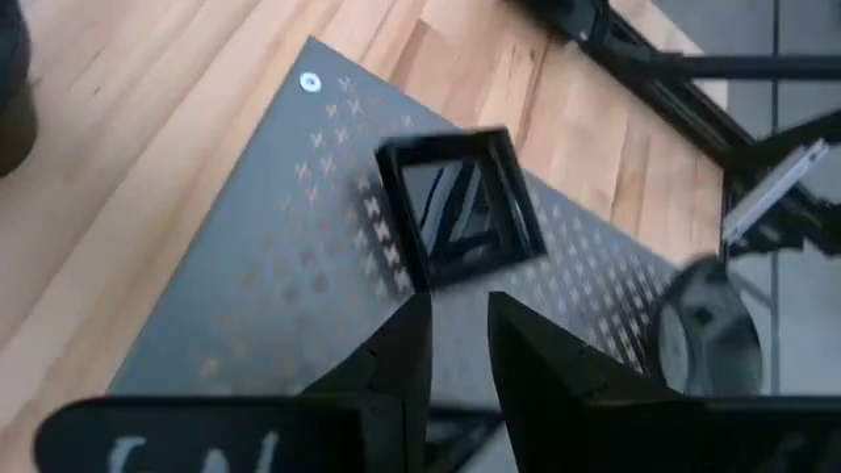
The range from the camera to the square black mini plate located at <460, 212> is 18 cm.
